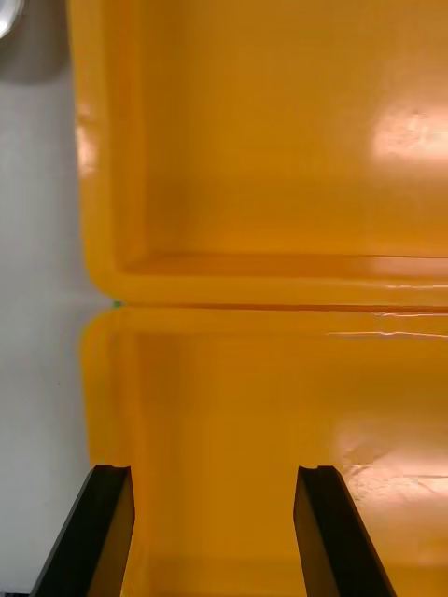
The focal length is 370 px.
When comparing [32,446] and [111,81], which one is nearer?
[111,81]

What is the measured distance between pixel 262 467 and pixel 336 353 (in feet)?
0.367

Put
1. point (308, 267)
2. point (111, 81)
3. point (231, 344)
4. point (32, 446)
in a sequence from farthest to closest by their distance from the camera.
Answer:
point (32, 446) > point (231, 344) > point (308, 267) > point (111, 81)

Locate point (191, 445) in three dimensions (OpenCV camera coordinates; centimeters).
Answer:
(-1.9, 11.8, 29.3)

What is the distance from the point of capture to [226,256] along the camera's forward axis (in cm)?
25.6

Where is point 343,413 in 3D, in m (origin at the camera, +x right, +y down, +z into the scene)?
(0.099, 0.089, 0.283)

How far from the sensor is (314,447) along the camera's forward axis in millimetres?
290

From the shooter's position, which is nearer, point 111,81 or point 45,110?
point 111,81

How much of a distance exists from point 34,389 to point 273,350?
187 mm

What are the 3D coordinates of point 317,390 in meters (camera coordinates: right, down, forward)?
(0.077, 0.070, 0.279)

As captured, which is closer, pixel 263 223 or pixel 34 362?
pixel 263 223

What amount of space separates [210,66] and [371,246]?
15.9 centimetres

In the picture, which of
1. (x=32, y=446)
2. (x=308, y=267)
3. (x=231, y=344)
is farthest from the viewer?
(x=32, y=446)

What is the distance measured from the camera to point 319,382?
27.7cm

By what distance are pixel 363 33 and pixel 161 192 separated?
159 millimetres

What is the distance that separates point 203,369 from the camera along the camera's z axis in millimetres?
278

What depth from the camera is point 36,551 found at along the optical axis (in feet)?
1.065

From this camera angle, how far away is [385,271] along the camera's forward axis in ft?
0.705

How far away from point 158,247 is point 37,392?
0.490 feet

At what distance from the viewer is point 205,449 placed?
294 millimetres

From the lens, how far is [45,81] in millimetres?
237

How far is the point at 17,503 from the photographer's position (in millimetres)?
311

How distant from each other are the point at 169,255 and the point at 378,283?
0.447 ft
